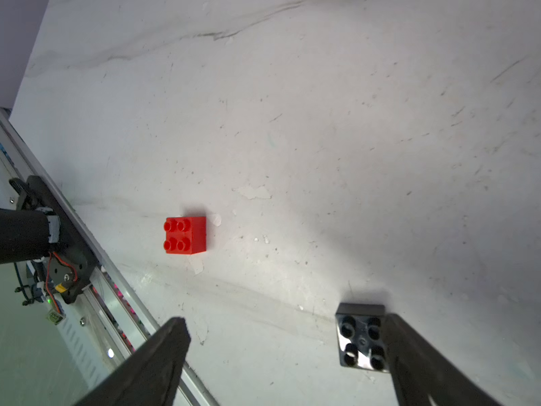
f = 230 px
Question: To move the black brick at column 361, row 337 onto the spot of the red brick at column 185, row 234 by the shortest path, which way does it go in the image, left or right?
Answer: Left.

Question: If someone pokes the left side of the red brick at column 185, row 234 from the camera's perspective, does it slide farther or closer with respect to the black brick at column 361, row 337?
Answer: Closer.

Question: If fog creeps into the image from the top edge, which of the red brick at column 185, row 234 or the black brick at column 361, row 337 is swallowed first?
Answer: The red brick.

